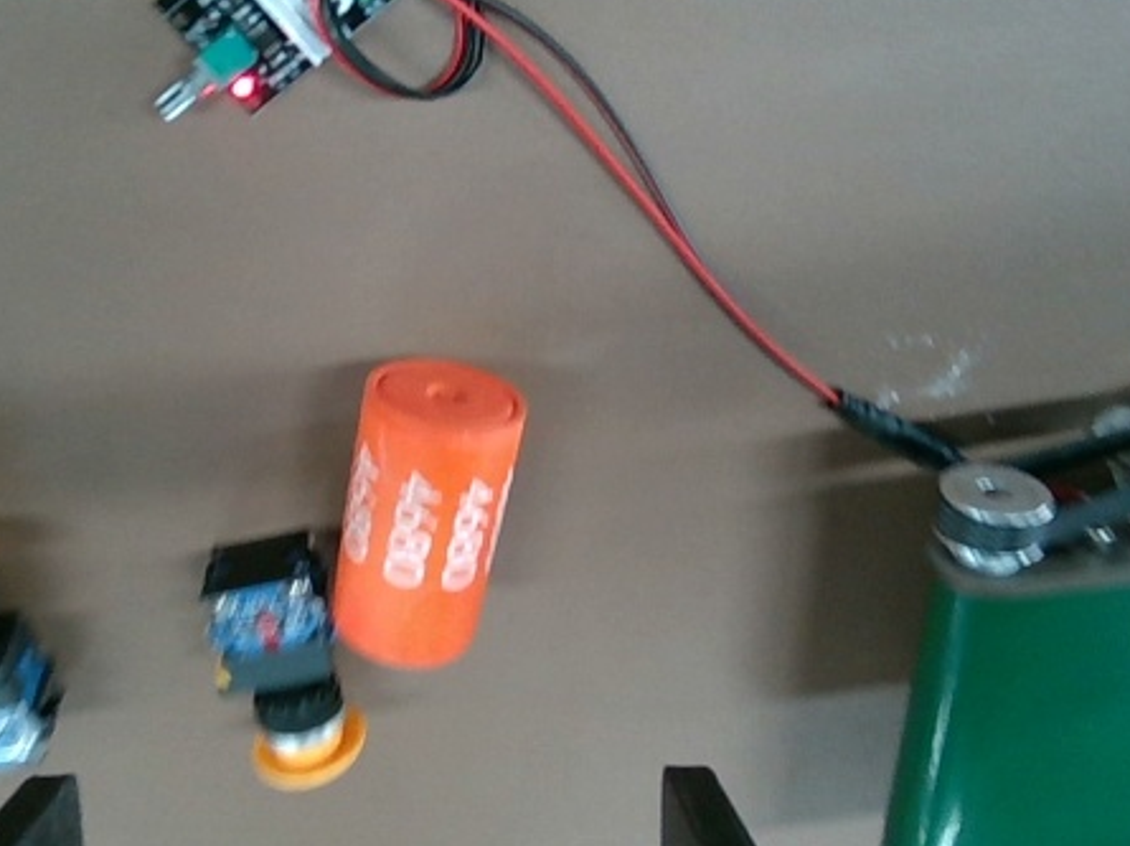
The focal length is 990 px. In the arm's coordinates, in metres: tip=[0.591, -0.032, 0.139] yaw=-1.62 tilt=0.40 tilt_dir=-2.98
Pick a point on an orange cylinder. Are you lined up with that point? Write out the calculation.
Orange cylinder: at (427, 514)
Spot straight below the gripper: (359, 444)
Gap right in the image ≈ 0.018 m
Gap up in the image ≈ -0.016 m
Image right, in the arm's axes = (cos(yaw), sin(yaw)) = (cos(-1.62), sin(-1.62)) = (-0.049, -0.999)
Image up, in the arm's axes = (-sin(yaw), cos(yaw)) = (0.999, -0.049)
Move = gap right × image right + gap up × image up = 0.018 × (-0.049, -0.999) + (-0.016) × (0.999, -0.049) = (-0.017, -0.017) m
Goal = tip + move = (0.591, -0.032) + (-0.017, -0.017) = (0.574, -0.049) m
Length of the move = √((-0.017)² + (-0.017)²) = 0.024 m
Lined up (within 0.02 m)? 0.024 ≥ 0.02, so no
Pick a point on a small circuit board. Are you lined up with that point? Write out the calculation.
Small circuit board: at (267, 1)
Spot straight below the gripper: (359, 444)
Gap right in the image ≈ -0.014 m
Gap up in the image ≈ 0.111 m
Image right, in the arm's axes = (cos(yaw), sin(yaw)) = (cos(-1.62), sin(-1.62)) = (-0.049, -0.999)
Image up, in the arm's axes = (-sin(yaw), cos(yaw)) = (0.999, -0.049)
Move = gap right × image right + gap up × image up = -0.014 × (-0.049, -0.999) + 0.111 × (0.999, -0.049) = (0.112, 0.009) m
Goal = tip + move = (0.591, -0.032) + (0.112, 0.009) = (0.703, -0.023) m
Length of the move = √(0.112² + 0.009²) = 0.112 m
Lined up (within 0.02 m)? 0.112 ≥ 0.02, so no
